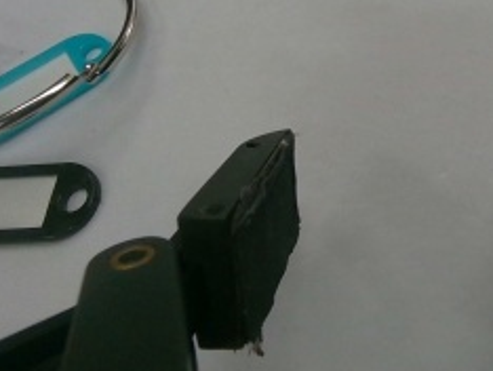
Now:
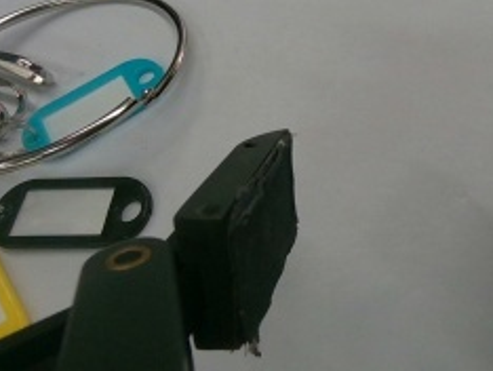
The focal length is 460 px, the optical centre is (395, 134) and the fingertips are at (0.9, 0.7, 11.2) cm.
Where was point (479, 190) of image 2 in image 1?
[468, 178]
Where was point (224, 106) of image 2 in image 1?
[179, 82]
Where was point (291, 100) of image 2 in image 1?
[256, 75]
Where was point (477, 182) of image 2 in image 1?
[466, 169]
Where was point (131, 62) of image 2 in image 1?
[76, 37]
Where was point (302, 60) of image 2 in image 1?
[267, 31]
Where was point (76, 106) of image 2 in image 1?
[15, 87]
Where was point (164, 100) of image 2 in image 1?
[113, 79]
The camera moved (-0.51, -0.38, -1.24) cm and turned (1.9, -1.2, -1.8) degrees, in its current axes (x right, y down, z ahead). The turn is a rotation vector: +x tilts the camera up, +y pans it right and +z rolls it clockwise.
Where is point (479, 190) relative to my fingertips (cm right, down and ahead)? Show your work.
Same point in image 1: (468, 178)
Lens distortion: small
Without the rotation = (468, 178) rotated by (-1.9, 1.2, 1.8) degrees = (477, 196)
Parallax in y = 196 − 190 = 6 px, too small to triangulate
Estimated depth ≈ 13.5 cm
Right of the camera = (x − centre x) × depth / focal length = (479 − 395) × 13.5 / 460 = 2.5 cm
Down from the camera = (y − centre y) × depth / focal length = (190 − 134) × 13.5 / 460 = 1.6 cm
Offset = (right, down, depth) − fingertips = (2.5, 1.6, 13.5) − (0.9, 0.7, 11.2) = (1.6, 0.9, 2.3) cm
If I closed now, would that point be between the fingertips? no
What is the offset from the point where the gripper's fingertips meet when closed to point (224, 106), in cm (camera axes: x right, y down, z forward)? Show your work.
Same point in image 1: (179, 82)
Lens distortion: small
Without the rotation = (179, 82) rotated by (-1.9, 1.2, 1.8) degrees = (193, 91)
Parallax in x = 193 − 224 = -31 px
Pixels from centre = 193 − 395 = -202 px
Depth = (focal length × move right − pixels from centre × move ahead) / parallax = (460 × (-0.51) − (-202) × (-1.24)) / (-31) = (-234.6 − 250.48) / (-31) = -485.08 / (-31) = 15.6 cm
Right of the camera = (x − centre x) × depth / focal length = (224 − 395) × 15.6 / 460 = -5.8 cm
Down from the camera = (y − centre y) × depth / focal length = (106 − 134) × 15.6 / 460 = -0.9 cm
Offset = (right, down, depth) − fingertips = (-5.8, -0.9, 15.6) − (0.9, 0.7, 11.2) = (-6.7, -1.6, 4.4) cm
If I closed now, would that point be between the fingertips? no
